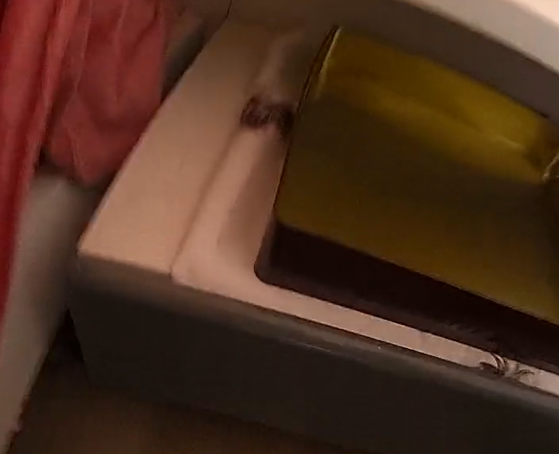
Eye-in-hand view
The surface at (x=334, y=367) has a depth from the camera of 12.1in.
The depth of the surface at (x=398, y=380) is 12.1in.
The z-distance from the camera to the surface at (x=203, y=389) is 14.5in.
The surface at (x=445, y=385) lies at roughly 11.9in from the camera.
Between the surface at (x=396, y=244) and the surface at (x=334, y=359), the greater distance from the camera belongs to the surface at (x=396, y=244).
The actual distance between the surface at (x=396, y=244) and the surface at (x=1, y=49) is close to 11.4in.
